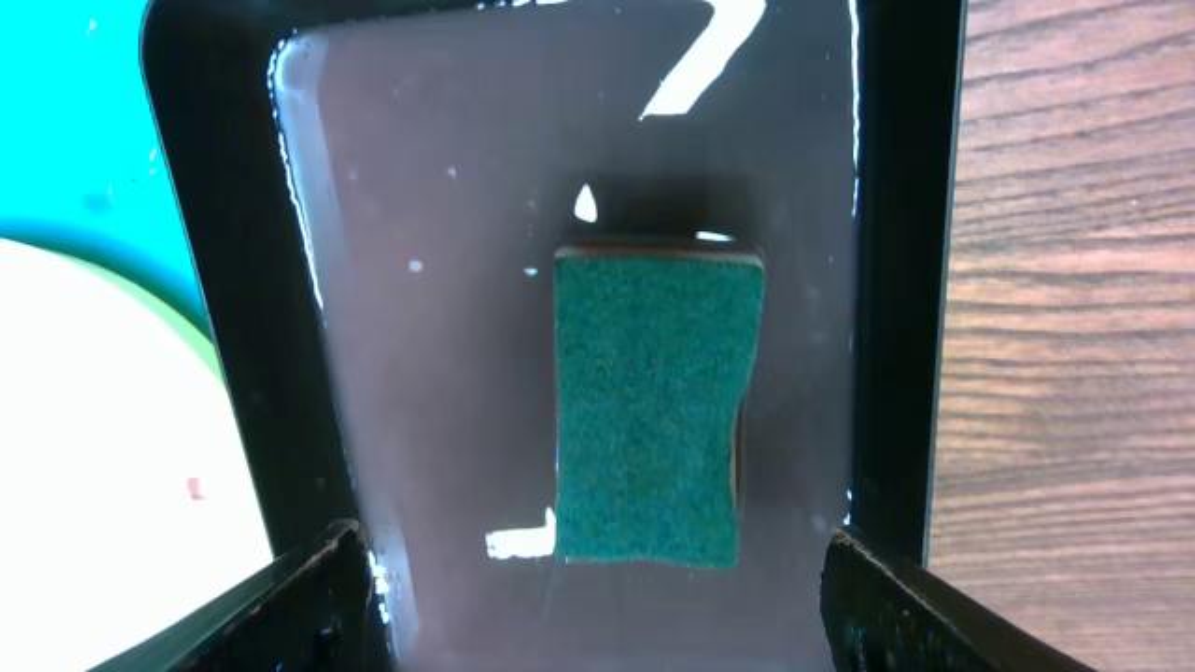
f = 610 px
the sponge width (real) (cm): 5.0
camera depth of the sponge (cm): 16.1
